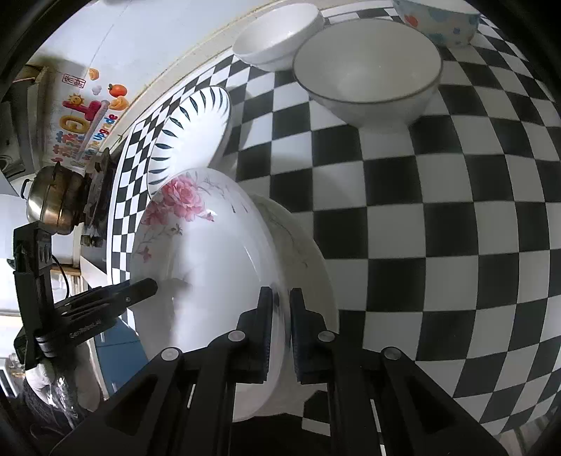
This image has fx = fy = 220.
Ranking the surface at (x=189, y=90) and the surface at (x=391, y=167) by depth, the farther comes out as the surface at (x=189, y=90).
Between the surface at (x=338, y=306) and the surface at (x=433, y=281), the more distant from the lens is the surface at (x=338, y=306).
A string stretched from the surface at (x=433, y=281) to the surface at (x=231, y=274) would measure 6 inches.
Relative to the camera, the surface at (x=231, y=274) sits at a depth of 7 inches.
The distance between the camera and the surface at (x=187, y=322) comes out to 8 inches.
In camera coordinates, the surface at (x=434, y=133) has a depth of 5 inches.
